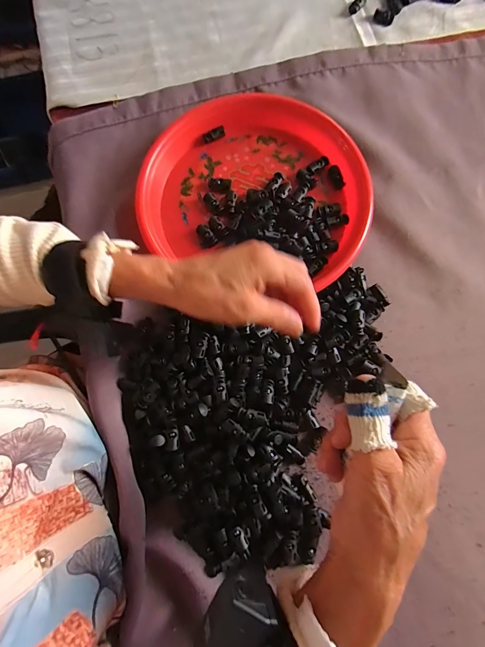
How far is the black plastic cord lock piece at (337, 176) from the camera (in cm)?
39.0
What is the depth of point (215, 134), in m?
0.405
